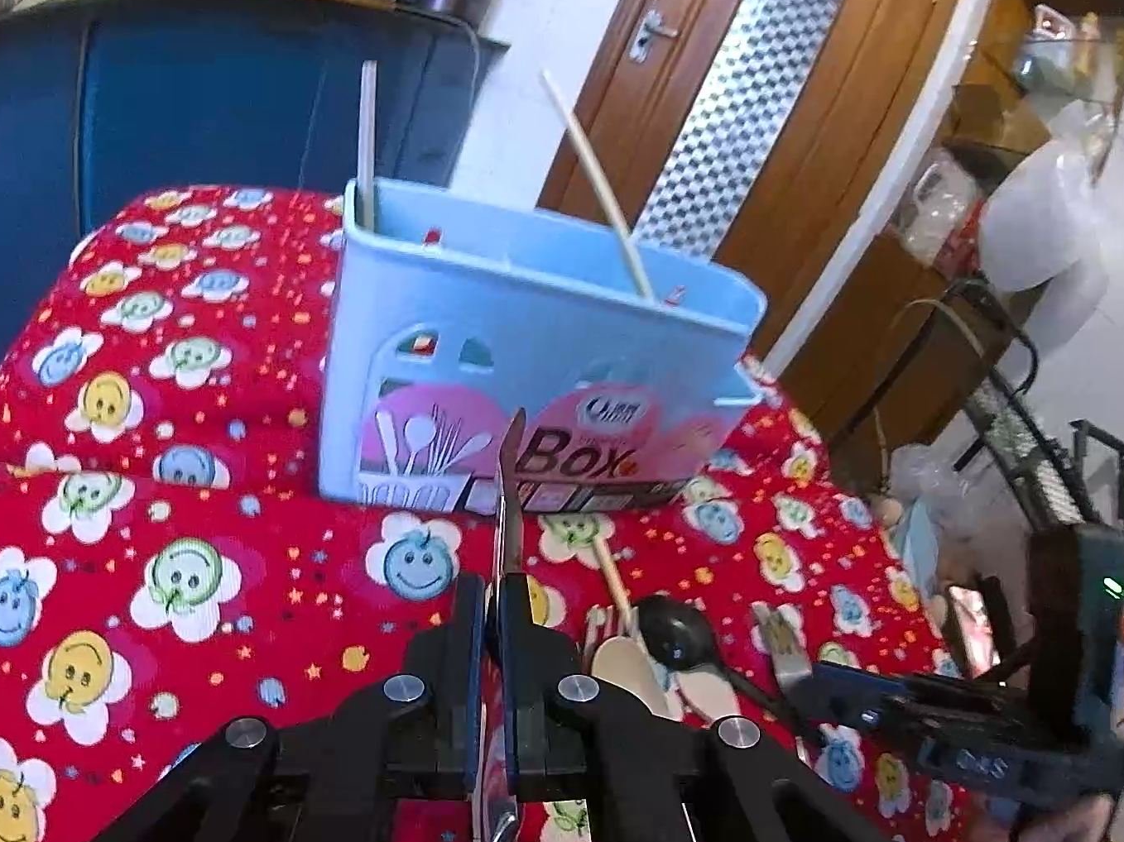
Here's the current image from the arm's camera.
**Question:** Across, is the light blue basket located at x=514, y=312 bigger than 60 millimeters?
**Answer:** yes

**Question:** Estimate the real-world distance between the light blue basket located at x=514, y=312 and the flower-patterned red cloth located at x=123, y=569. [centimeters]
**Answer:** 15.8 centimeters

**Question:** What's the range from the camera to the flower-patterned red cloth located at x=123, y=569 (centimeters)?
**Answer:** 14.1 centimeters

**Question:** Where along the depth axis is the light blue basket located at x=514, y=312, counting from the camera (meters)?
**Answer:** 0.146 meters

